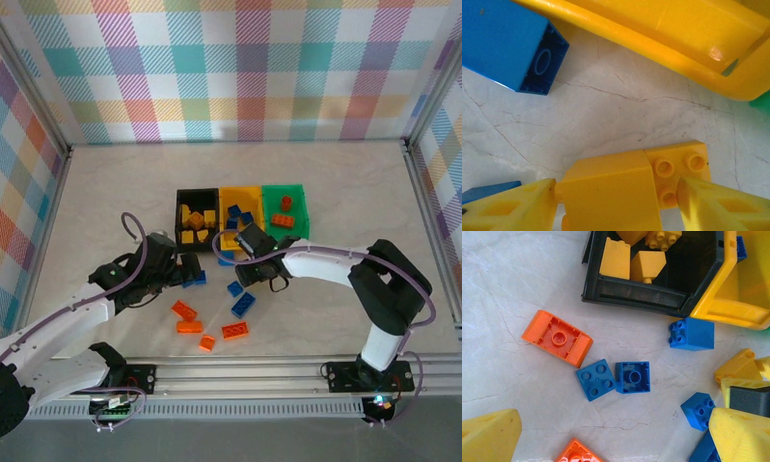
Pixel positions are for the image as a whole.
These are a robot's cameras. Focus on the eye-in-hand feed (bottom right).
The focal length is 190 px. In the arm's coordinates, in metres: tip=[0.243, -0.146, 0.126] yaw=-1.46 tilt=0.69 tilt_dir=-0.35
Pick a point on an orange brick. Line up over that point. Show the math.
Orange brick: at (557, 337)
Where the gripper would land: (577, 396)
Offset right in the picture ≈ -0.023 m
Offset up in the picture ≈ 0.057 m
Picture right, in the arm's axes = (cos(yaw), sin(yaw)) = (cos(-1.46), sin(-1.46)) = (0.111, -0.994)
Picture up, in the arm's axes = (-sin(yaw), cos(yaw)) = (0.994, 0.111)
Move = offset right × picture right + offset up × picture up = -0.023 × (0.111, -0.994) + 0.057 × (0.994, 0.111) = (0.054, 0.029) m
Goal = tip + move = (0.243, -0.146) + (0.054, 0.029) = (0.297, -0.117) m
Length of the move = √(0.054² + 0.029²) = 0.061 m
Lined up already (within 0.02 m)? 0.061 ≥ 0.02, so no
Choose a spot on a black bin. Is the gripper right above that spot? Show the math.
Black bin: at (654, 298)
Where the gripper would land: (577, 396)
Offset right in the picture ≈ 0.069 m
Offset up in the picture ≈ 0.098 m
Picture right, in the arm's axes = (cos(yaw), sin(yaw)) = (cos(-1.46), sin(-1.46)) = (0.111, -0.994)
Picture up, in the arm's axes = (-sin(yaw), cos(yaw)) = (0.994, 0.111)
Move = offset right × picture right + offset up × picture up = 0.069 × (0.111, -0.994) + 0.098 × (0.994, 0.111) = (0.105, -0.058) m
Goal = tip + move = (0.243, -0.146) + (0.105, -0.058) = (0.348, -0.204) m
Length of the move = √(0.105² + (-0.058)²) = 0.120 m
Lined up (within 0.02 m)? 0.120 ≥ 0.02, so no
